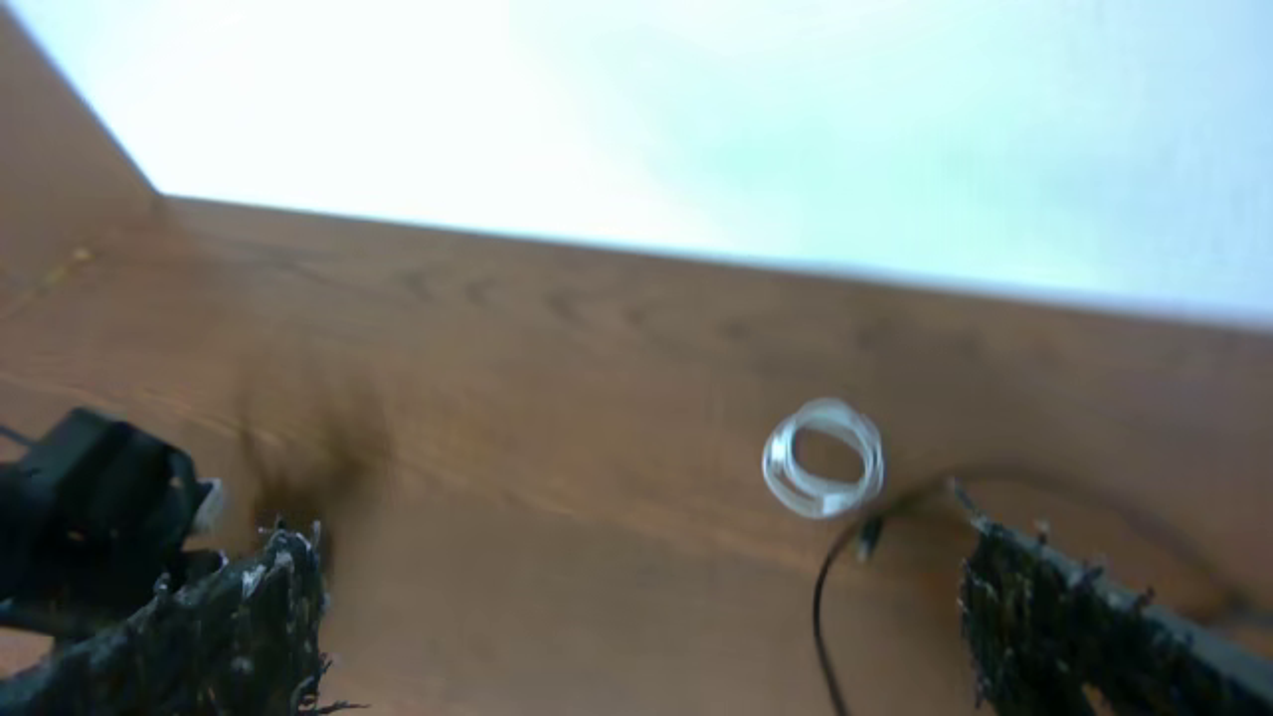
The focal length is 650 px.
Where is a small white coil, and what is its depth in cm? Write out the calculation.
Location: (820, 498)
Edge pixels: (793, 416), (856, 505)
Span in pixels = √((856 - 793)² + (505 - 416)²) = 109 px
Physical span ≈ 9.8 cm
Depth = focal length × physical span / span in pixels = 650 × 9.8 / 109 = 58.4 cm
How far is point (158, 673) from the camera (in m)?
0.063
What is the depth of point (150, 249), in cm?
91.3
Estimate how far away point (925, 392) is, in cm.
60.6
